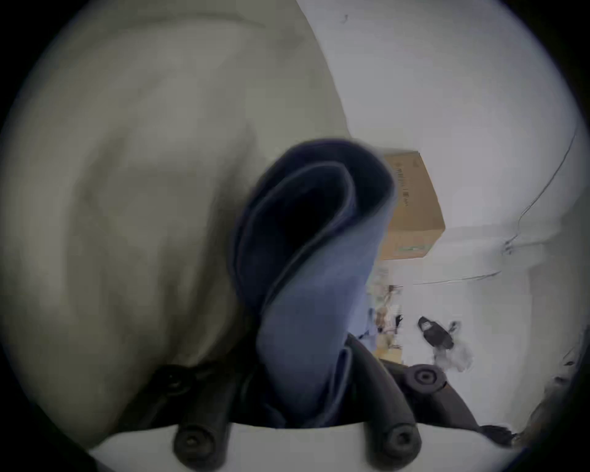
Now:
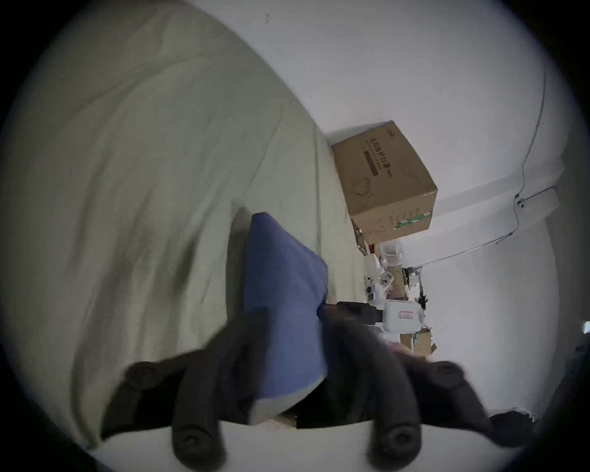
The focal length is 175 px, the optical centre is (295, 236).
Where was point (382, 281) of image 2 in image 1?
[378, 299]
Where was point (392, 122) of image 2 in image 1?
[418, 153]
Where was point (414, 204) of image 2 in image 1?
[420, 236]
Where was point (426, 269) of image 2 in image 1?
[407, 289]
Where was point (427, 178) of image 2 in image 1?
[439, 215]
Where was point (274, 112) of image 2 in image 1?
[339, 126]
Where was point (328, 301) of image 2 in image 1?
hidden
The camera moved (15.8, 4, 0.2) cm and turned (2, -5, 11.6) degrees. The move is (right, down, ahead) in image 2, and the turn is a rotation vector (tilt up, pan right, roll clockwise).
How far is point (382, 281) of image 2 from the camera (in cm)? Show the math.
In image 1: (378, 299)
Lens distortion: too large to triangulate
Estimated depth ≈ 84.9 cm
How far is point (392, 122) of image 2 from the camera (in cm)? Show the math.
In image 1: (418, 153)
Lens distortion: too large to triangulate
Estimated depth ≈ 90.2 cm
